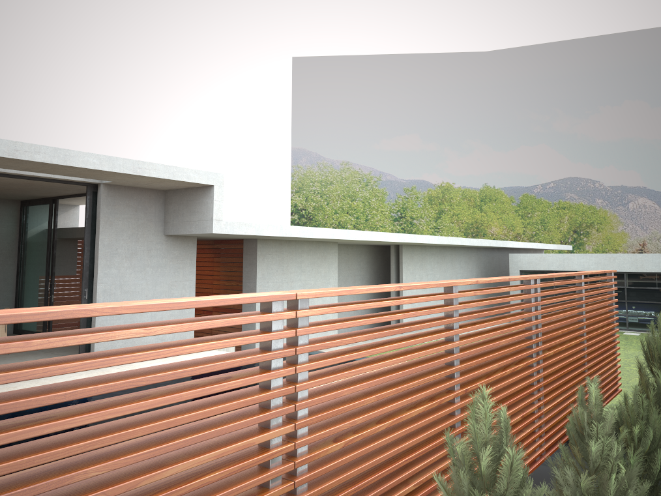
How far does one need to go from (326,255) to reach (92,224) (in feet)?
22.8

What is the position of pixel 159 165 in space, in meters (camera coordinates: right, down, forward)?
(-2.98, -1.44, 9.96)

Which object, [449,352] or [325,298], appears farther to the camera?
[325,298]

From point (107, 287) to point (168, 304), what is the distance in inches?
370

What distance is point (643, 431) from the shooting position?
5.39 m

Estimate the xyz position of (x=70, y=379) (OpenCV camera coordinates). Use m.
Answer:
(-4.05, 2.03, 9.19)

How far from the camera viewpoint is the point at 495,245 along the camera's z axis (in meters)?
22.4

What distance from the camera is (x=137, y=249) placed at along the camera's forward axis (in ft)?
37.2

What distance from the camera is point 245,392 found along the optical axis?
103 inches

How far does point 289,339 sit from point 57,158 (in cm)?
708

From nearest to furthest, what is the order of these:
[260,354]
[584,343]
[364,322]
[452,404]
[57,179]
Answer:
[260,354] → [364,322] → [452,404] → [584,343] → [57,179]

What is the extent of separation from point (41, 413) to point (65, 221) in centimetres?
1458

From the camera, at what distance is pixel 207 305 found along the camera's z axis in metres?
2.32

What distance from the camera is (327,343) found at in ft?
9.66

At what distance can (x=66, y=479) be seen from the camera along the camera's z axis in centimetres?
187

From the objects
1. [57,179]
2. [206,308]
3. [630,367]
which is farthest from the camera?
[206,308]

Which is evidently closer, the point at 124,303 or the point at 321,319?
the point at 124,303

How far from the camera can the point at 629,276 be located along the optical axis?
21.0 metres

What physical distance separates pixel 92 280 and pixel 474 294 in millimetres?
8498

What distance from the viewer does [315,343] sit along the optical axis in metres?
2.91

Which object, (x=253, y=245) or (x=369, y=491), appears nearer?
(x=369, y=491)

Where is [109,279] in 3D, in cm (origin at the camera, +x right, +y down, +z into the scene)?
(-414, 58, 1089)

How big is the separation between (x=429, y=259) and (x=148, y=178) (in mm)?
13159
